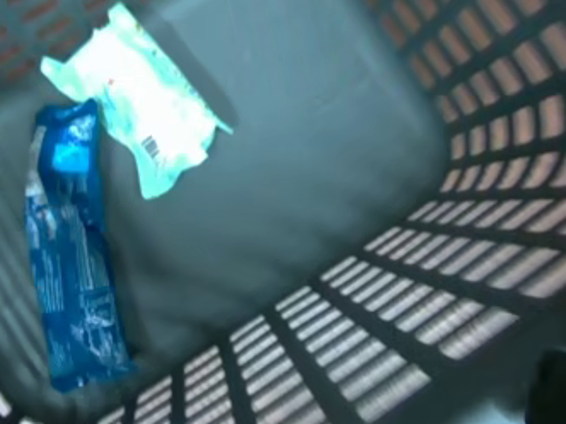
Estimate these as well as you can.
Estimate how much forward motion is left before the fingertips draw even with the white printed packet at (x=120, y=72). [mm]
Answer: 301 mm
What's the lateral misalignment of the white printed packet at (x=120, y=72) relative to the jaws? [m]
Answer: 0.073 m left
